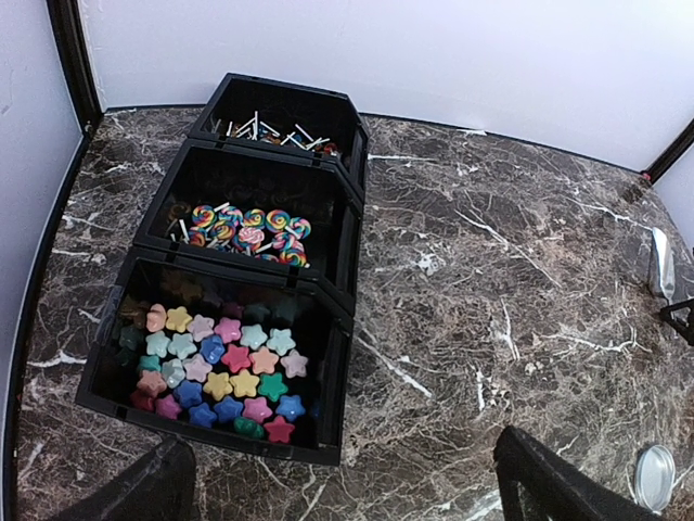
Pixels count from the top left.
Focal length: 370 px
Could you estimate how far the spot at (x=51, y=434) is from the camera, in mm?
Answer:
About 222 millimetres
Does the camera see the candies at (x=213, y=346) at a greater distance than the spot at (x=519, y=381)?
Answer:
No
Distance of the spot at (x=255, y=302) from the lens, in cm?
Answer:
About 27 centimetres
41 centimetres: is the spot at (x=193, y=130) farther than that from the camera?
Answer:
No
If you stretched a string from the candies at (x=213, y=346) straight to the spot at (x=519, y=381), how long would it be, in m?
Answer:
About 0.29 metres
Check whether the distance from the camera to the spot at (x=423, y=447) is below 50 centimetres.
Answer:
Yes
